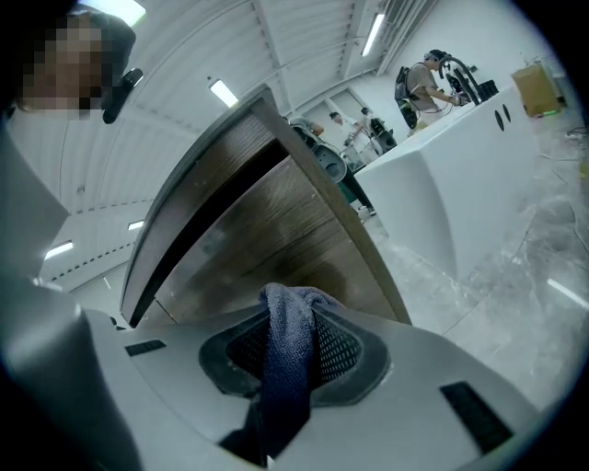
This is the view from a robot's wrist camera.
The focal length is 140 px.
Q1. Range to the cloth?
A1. About 88 mm

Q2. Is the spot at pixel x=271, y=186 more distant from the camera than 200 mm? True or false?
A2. False

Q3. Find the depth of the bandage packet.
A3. Can't see any bandage packet

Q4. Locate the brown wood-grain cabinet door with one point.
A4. x=275, y=230

